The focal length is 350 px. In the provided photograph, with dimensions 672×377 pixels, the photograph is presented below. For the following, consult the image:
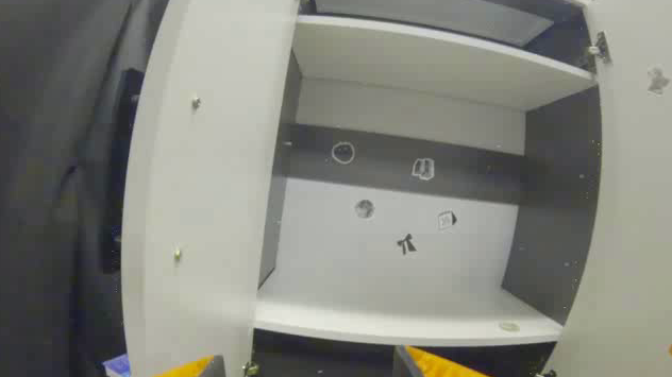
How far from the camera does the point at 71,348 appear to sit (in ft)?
2.386

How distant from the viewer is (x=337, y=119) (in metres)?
0.636

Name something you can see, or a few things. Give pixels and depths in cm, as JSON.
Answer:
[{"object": "back panel", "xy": [405, 225], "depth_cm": 64.0}, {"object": "shoe cabinet", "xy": [426, 61], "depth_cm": 50.0}]

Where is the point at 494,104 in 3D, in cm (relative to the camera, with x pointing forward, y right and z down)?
(64.4, 34.0, -19.8)

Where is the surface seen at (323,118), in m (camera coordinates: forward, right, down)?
(0.633, -0.022, -0.151)

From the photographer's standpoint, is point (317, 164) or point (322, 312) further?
point (317, 164)

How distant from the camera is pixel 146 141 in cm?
13.3

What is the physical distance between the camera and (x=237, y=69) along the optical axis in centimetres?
22.7

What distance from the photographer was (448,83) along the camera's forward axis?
578 mm

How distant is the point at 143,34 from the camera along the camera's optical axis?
104.5cm

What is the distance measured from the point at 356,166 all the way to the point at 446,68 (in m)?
0.261

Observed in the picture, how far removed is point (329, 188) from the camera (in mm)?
631

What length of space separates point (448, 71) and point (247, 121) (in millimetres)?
406

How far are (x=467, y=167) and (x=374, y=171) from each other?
0.195 meters

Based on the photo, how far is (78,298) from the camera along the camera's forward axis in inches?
31.42

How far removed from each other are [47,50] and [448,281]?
1.324 m

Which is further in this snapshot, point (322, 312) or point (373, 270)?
point (373, 270)

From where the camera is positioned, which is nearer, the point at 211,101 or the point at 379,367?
the point at 211,101
